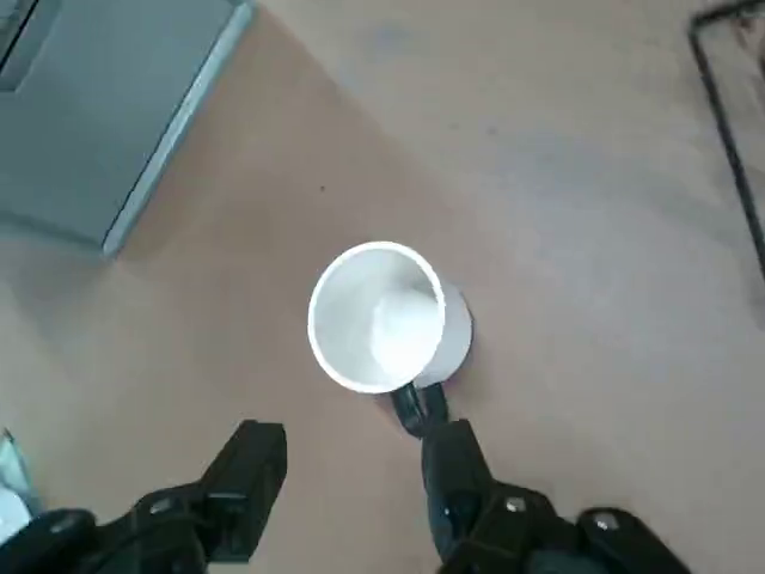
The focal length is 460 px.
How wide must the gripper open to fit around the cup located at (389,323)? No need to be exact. It measures about 11 cm.
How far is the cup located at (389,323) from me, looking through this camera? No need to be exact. It's 38 cm away.
